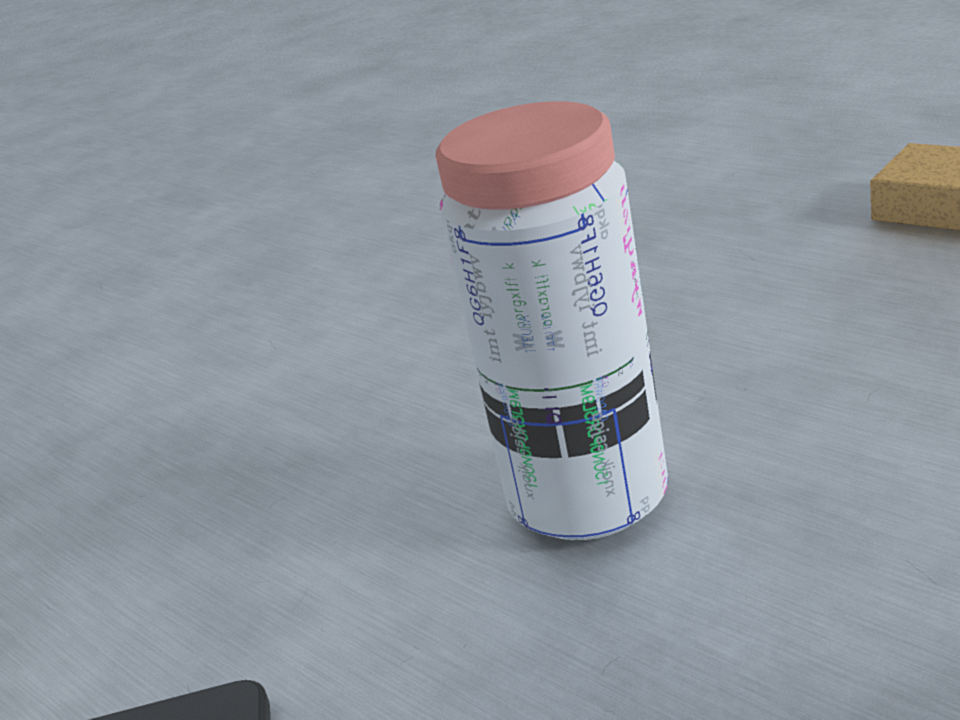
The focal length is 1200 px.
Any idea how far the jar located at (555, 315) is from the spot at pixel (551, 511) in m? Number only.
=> 0.080
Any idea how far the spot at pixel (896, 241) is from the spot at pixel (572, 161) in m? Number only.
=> 0.282
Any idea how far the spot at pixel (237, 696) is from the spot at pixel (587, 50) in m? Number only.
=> 0.688
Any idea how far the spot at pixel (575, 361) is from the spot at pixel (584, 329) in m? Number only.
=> 0.012
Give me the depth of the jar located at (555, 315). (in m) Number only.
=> 0.381
